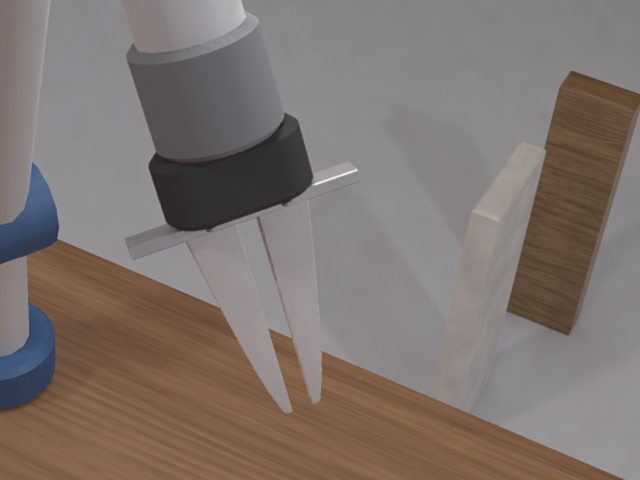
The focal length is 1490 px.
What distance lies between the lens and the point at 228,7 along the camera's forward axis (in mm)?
596

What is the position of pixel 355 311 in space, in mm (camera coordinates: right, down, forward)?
(53, 108, 2244)

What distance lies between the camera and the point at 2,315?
0.95 metres

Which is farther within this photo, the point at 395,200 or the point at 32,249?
the point at 395,200

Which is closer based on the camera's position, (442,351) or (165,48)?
(165,48)

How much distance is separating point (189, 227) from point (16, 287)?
346 millimetres

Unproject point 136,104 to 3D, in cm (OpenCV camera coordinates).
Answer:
(-31.8, -23.5, 258.7)

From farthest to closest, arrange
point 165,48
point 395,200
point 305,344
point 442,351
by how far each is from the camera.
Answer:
point 395,200 > point 442,351 > point 305,344 > point 165,48

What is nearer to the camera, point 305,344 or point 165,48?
point 165,48

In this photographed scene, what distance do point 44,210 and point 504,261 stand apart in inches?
42.47

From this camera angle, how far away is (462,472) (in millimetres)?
980

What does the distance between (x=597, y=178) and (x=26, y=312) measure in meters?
1.24

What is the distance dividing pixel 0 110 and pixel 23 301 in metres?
0.18

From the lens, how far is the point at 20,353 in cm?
97.3

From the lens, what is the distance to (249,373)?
102.9 centimetres

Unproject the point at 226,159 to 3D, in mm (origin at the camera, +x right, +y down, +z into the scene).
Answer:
(-39, -33, 616)

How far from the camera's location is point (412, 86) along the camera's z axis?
2716mm

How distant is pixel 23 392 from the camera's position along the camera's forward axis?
0.97m

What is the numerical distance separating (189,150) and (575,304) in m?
1.66

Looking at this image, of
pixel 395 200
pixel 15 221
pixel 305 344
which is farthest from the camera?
pixel 395 200

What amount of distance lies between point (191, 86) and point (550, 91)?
221.9 centimetres

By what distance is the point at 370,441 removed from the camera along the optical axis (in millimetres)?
992

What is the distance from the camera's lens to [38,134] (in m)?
2.50
